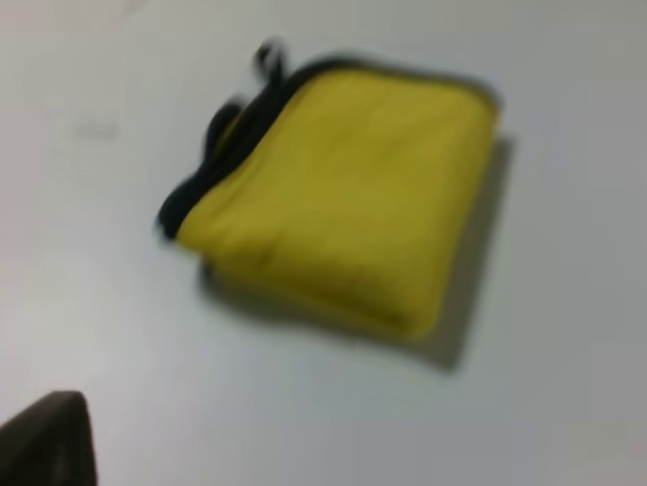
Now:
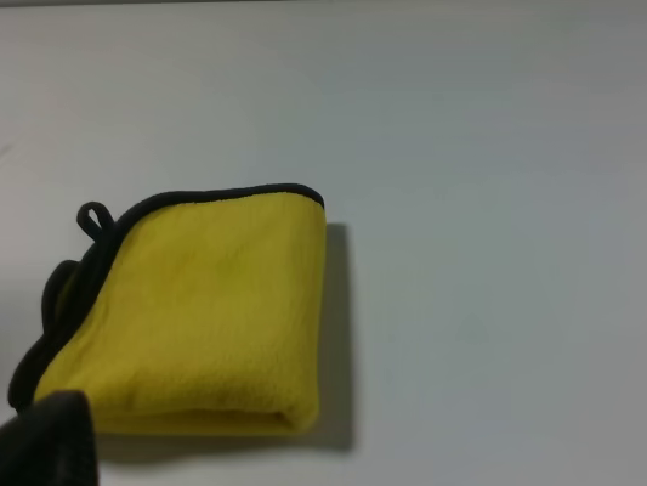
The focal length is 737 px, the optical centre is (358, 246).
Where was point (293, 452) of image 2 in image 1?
[400, 352]
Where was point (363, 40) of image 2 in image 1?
out of view
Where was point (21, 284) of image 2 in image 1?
[187, 109]
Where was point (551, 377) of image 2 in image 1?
out of view
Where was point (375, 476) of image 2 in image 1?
[474, 402]
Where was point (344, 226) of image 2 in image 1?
[511, 143]
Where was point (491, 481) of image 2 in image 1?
[588, 446]
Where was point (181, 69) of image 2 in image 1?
out of view
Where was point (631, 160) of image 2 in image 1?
out of view
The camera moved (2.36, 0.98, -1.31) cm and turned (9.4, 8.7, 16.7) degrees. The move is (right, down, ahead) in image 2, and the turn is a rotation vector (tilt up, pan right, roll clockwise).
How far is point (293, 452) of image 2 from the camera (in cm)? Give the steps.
Same point in image 1: (400, 352)
Lens distortion: small
Corrected for the turn = (400, 352) rotated by (-9.4, -8.7, -16.7) degrees = (337, 477)
Parallax in x = 337 − 293 = 44 px
Pixels from centre = 337 − 358 = -21 px
Depth = (focal length × move right − pixels from centre × move ahead) / parallax = (737 × 2.36 − (-21) × (-1.31)) / 44 = (1739.32 − 27.51) / 44 = 1711.81 / 44 = 38.9 cm
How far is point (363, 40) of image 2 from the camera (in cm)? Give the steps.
Same point in image 1: out of view, so can't triangulate
Depth by eye ≈ 61.3 cm
